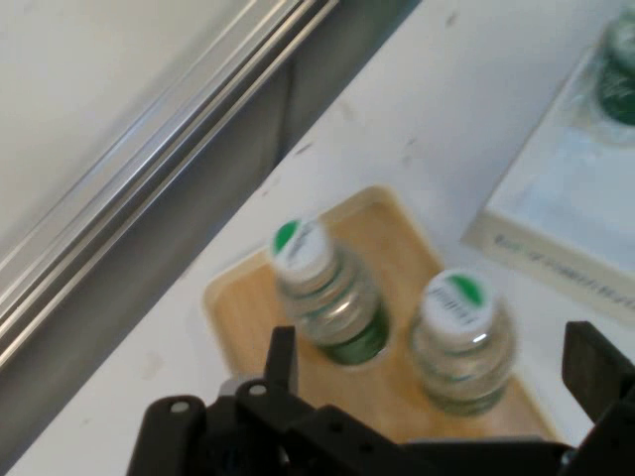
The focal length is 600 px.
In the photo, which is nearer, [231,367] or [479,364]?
[479,364]

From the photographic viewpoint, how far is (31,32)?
52.0cm

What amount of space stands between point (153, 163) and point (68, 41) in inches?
5.23

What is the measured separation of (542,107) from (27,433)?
63.3cm

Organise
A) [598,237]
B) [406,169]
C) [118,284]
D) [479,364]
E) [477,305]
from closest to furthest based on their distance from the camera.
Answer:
[477,305]
[479,364]
[598,237]
[406,169]
[118,284]

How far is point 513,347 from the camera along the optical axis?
12.47 inches

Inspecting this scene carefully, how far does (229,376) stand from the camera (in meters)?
0.484

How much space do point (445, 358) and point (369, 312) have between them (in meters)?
0.075

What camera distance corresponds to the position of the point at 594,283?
407 millimetres

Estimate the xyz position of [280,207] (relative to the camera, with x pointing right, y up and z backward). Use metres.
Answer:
(-0.034, 0.027, -0.536)

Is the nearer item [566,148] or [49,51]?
[566,148]

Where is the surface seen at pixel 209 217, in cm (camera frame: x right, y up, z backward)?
(-14.6, 2.7, -81.1)

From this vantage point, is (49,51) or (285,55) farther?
(285,55)

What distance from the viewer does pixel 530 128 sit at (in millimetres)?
505

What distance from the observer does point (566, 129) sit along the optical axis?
19.33 inches

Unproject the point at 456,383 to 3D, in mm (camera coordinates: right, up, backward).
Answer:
(75, -79, -326)

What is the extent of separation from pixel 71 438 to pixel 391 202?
328mm

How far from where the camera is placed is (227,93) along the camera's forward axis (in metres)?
0.627

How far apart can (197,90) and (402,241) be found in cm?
28.0

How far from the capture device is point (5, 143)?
0.552m

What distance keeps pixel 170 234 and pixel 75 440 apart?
11.01 inches

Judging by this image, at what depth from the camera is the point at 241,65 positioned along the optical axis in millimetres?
638

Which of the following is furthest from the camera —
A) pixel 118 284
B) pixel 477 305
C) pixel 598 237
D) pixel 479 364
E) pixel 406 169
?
pixel 118 284
